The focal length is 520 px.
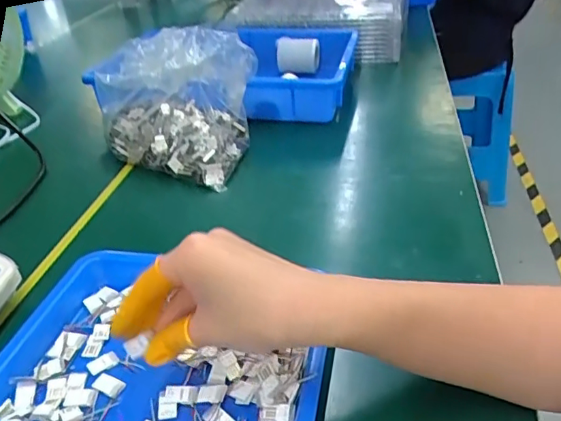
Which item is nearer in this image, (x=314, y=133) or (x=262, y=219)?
(x=262, y=219)

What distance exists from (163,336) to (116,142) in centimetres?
37.2

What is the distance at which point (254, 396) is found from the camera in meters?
0.331

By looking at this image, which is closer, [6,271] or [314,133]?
[6,271]

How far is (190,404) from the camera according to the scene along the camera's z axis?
0.331m

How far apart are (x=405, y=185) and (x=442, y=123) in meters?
0.178

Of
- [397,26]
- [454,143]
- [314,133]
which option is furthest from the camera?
[397,26]

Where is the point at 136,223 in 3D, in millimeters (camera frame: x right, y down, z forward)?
(-170, 16, 615)

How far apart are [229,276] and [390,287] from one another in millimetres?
94

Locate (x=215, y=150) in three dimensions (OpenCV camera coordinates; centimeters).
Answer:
(-7.4, -6.8, 58.9)

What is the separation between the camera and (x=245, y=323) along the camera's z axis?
0.931 ft

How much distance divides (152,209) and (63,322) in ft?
0.741

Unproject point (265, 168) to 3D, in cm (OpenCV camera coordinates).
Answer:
(-1.8, -5.0, 61.5)

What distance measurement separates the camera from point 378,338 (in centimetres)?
28.7

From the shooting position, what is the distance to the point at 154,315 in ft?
1.017

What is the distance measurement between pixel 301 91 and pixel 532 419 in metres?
0.461

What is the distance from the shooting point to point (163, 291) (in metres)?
0.301

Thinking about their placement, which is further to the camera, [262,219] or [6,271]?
[262,219]

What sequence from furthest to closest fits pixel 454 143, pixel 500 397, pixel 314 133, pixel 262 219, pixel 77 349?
1. pixel 314 133
2. pixel 454 143
3. pixel 262 219
4. pixel 77 349
5. pixel 500 397

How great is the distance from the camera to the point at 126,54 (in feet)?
2.015

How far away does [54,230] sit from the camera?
0.962 m

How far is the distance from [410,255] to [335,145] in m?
0.244

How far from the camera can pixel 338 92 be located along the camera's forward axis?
670mm
